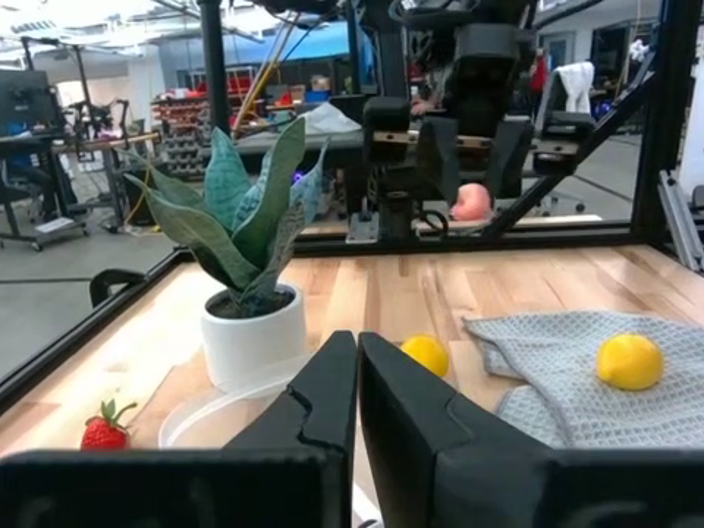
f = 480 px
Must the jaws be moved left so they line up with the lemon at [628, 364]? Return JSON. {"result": false}
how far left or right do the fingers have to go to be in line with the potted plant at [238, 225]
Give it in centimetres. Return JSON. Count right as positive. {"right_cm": -7.3}
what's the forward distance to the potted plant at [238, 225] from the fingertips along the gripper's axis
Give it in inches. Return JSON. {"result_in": 11.5}
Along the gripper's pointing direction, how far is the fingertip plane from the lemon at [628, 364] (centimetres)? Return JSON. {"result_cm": 21.0}
